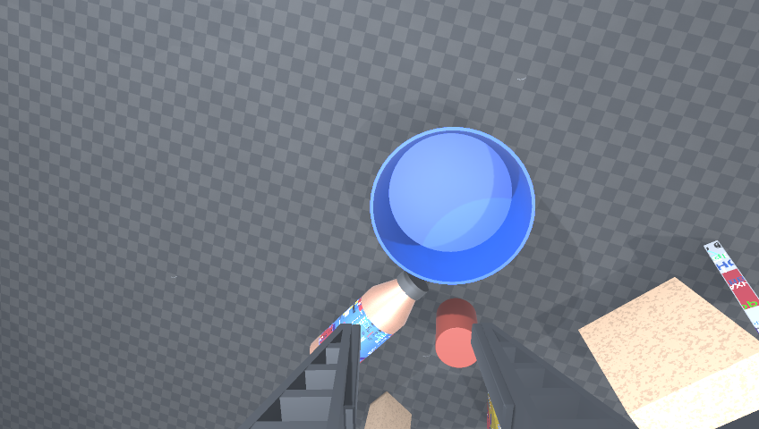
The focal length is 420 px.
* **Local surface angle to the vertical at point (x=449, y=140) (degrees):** 90 deg
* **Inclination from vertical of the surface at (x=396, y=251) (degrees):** 5 deg
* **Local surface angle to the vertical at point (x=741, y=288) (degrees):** 0 deg
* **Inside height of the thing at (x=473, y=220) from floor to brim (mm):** 56 mm
